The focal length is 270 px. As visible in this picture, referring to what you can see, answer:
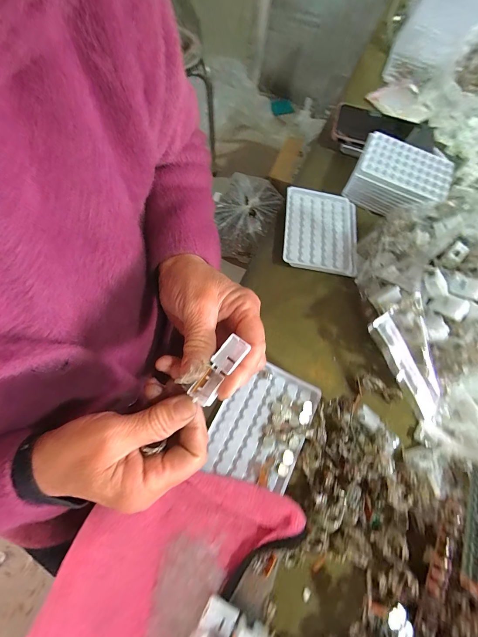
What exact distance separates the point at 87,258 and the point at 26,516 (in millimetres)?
192

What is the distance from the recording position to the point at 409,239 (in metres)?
0.328

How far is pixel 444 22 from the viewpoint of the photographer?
515 millimetres

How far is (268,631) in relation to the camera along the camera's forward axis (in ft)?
0.733

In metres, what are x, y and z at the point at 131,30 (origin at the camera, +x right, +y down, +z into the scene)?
(-0.059, -0.157, 0.149)

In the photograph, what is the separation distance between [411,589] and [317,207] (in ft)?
1.458

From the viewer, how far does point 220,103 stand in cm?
148.3

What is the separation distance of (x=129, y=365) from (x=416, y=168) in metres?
0.488

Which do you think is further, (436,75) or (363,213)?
(436,75)

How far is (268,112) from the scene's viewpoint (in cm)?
161.2

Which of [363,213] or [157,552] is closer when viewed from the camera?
[157,552]

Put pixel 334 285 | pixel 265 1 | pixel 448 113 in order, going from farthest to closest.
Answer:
1. pixel 265 1
2. pixel 448 113
3. pixel 334 285

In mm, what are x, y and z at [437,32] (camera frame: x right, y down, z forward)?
(389, -561, 537)

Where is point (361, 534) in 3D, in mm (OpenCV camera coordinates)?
(112, 197, 250)

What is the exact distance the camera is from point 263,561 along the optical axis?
0.772 feet

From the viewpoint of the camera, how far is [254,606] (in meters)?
0.231

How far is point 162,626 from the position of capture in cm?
22.3

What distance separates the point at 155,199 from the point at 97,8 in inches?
5.67

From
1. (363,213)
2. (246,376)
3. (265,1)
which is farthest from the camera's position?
(265,1)

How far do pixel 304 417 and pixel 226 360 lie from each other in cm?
14.0

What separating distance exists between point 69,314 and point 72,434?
0.086 meters

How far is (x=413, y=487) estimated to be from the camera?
0.853ft

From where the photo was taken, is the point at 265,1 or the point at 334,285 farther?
the point at 265,1
